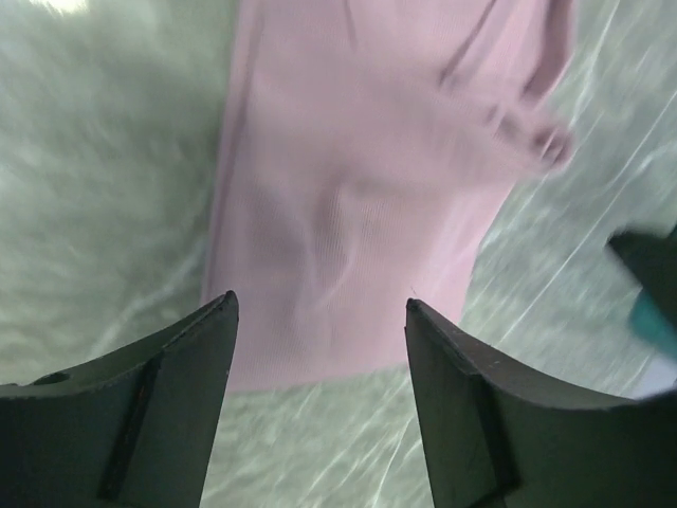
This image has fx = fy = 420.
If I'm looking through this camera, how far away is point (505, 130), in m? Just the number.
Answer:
0.27
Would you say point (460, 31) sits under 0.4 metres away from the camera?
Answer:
Yes.
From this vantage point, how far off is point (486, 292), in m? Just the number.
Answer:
0.33
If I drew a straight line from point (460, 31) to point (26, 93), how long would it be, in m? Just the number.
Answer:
0.20
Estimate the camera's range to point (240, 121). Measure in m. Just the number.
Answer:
0.18
